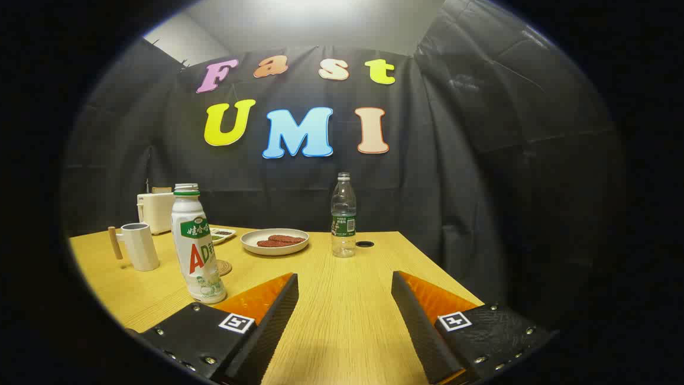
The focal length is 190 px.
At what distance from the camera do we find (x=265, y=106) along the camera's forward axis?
86.0 centimetres

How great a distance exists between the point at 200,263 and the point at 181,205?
9.0 centimetres

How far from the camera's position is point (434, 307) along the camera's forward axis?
3.22 inches

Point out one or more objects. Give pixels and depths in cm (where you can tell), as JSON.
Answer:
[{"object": "round coaster", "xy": [224, 268], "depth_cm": 31.5}, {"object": "clear water bottle", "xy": [343, 223]}, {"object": "small dish", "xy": [221, 234], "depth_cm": 52.7}, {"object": "white juice bottle", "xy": [196, 245], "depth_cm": 19.0}, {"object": "plate", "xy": [275, 241], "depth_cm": 49.5}, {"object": "white cup", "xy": [140, 245]}]

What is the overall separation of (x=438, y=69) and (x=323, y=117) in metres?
0.669

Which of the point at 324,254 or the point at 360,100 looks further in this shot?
the point at 360,100

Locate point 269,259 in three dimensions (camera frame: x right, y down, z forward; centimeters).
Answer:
(-16.7, 17.5, 39.8)

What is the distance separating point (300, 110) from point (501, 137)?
34.74 inches

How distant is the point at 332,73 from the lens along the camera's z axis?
887 mm

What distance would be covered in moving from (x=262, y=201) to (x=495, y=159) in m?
0.975

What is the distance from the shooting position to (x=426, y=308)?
8.3 centimetres

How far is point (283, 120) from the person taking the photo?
2.827 feet

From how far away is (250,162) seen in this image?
2.779ft

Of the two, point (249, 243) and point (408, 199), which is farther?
point (408, 199)

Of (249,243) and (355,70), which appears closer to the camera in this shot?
(249,243)

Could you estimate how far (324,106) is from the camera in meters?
0.876

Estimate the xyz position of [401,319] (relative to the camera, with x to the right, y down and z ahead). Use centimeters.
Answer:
(7.6, 18.6, 18.8)

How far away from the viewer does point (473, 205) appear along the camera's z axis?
0.605 meters
